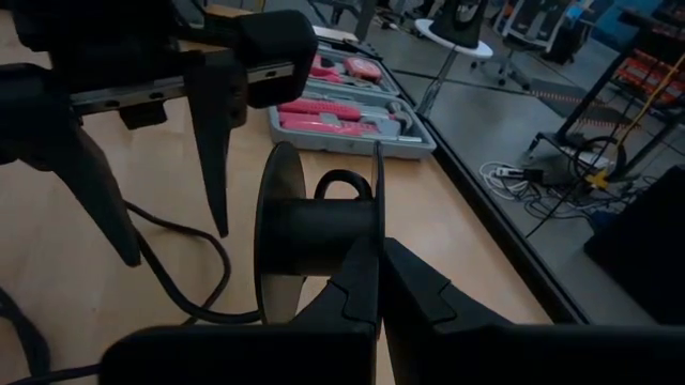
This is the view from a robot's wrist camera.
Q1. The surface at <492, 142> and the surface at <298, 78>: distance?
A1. 250.4 cm

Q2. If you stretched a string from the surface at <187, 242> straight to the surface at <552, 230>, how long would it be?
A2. 203.1 cm

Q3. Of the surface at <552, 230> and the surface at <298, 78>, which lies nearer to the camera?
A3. the surface at <298, 78>

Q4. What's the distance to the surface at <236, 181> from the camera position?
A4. 31.3 cm

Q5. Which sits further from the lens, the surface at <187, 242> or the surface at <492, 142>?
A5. the surface at <492, 142>

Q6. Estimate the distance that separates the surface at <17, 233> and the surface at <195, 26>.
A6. 36.6 cm

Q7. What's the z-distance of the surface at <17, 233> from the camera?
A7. 22.0 cm

